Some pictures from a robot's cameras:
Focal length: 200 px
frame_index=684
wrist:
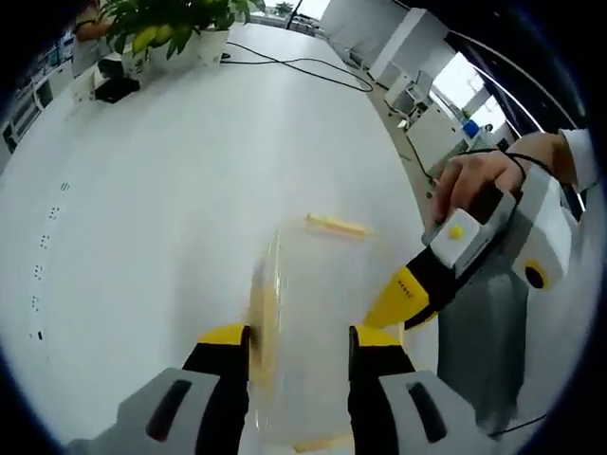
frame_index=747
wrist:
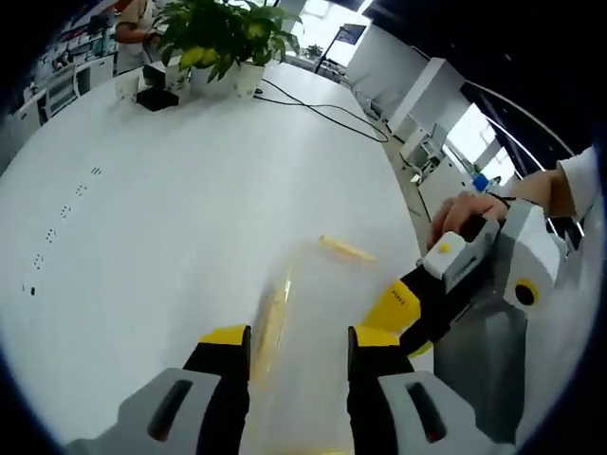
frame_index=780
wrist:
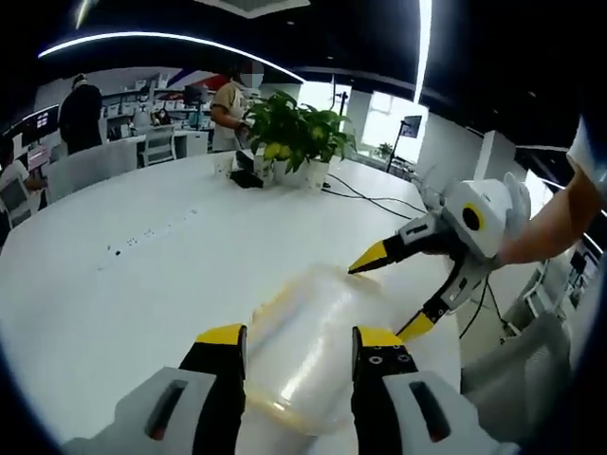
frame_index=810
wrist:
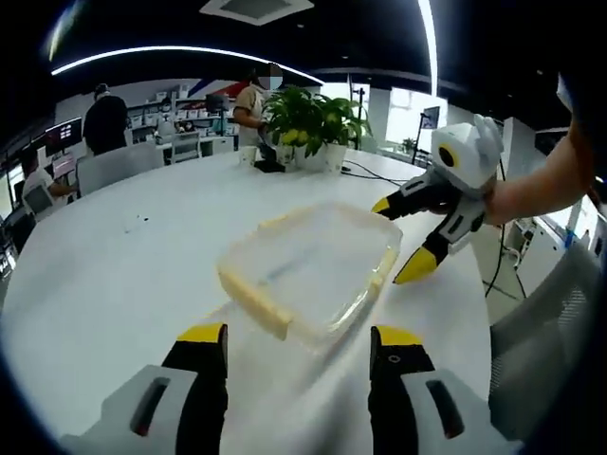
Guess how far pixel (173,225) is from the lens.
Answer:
approx. 304 millimetres
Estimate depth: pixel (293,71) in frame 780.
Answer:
approx. 4773 millimetres
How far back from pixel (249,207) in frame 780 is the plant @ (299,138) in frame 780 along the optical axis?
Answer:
approx. 75 millimetres
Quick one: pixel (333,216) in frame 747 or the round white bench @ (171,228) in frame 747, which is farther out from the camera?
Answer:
pixel (333,216) in frame 747
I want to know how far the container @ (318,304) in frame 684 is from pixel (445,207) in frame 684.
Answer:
approx. 150 millimetres
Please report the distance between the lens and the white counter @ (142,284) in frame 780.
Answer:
approx. 217 millimetres
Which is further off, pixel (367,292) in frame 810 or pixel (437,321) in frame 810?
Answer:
pixel (437,321) in frame 810
